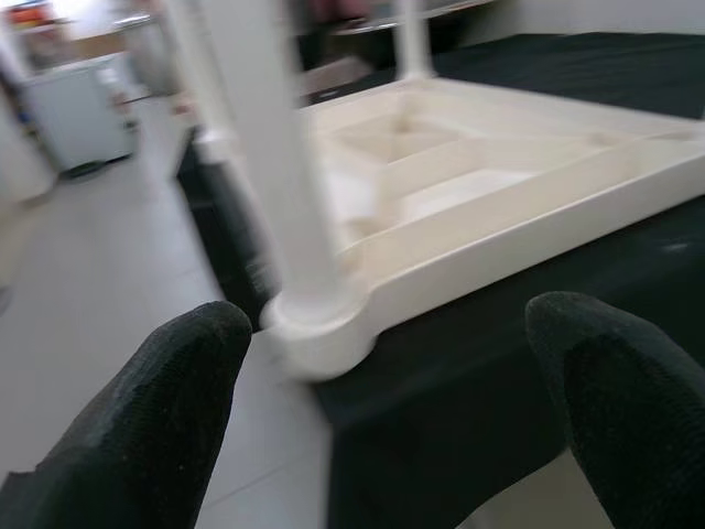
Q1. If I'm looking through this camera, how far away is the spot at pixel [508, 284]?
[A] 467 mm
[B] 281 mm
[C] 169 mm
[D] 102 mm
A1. B

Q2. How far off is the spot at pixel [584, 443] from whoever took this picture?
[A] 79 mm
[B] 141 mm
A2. A

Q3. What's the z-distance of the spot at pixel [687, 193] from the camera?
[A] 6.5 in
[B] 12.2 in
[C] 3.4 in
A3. B

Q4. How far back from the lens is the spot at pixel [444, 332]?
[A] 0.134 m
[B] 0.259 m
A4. B

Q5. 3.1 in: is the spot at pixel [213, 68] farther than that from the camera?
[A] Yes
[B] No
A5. A

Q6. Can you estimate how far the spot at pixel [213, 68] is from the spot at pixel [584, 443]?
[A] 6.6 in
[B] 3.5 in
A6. A

